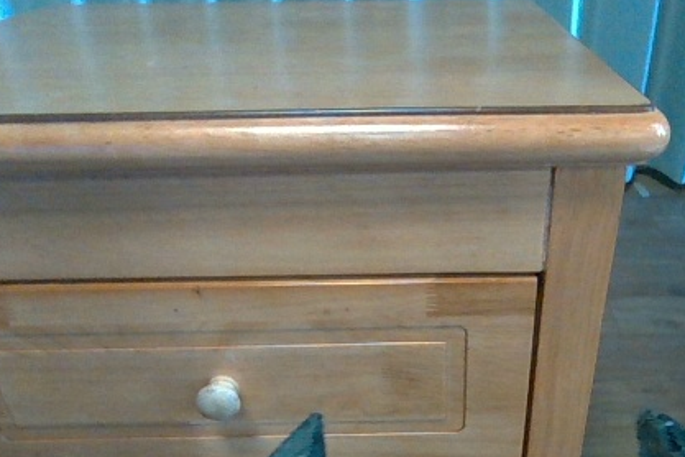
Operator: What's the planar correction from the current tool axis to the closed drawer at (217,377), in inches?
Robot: left by 5.2, down by 6.9
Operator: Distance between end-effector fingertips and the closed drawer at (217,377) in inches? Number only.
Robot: 12.6
